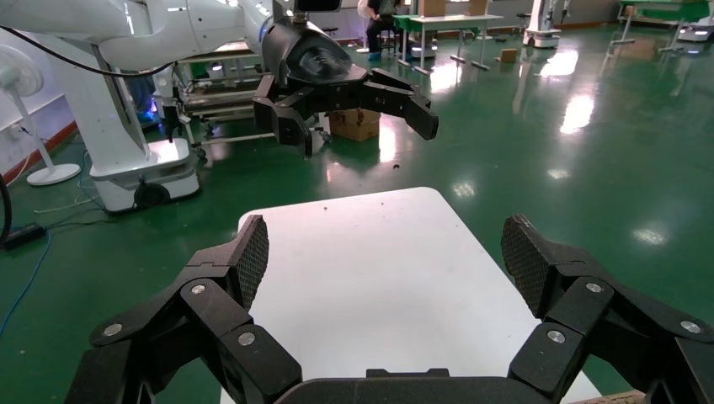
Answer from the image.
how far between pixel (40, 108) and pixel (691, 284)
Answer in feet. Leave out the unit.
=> 16.0
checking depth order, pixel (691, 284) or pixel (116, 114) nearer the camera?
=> pixel (691, 284)
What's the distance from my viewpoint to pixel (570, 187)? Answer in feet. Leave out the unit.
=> 7.4
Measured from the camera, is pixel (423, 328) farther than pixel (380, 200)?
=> no
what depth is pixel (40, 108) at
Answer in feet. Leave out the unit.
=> 11.0
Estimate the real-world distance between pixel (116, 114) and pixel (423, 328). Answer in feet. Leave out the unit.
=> 7.1
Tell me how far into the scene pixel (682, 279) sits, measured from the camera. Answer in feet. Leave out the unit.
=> 5.2
